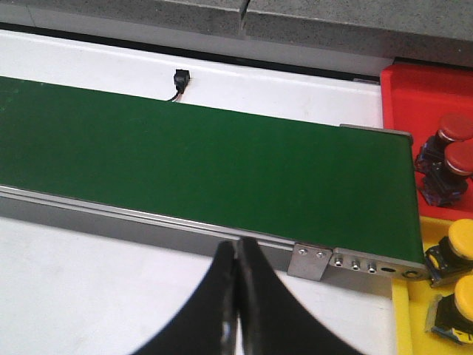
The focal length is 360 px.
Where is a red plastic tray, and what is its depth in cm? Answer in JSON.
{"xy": [419, 94], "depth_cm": 52.5}
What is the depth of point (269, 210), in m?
0.336
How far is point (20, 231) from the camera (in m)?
0.399
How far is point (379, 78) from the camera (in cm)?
54.6
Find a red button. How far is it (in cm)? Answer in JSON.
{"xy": [455, 126], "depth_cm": 38.8}
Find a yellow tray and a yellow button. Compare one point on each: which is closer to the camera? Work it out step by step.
Yellow tray: at (412, 297), depth ≈ 35.3 cm
Yellow button: at (460, 231), depth ≈ 31.4 cm
Depths: 31.4 < 35.3
Closer to the camera: yellow button
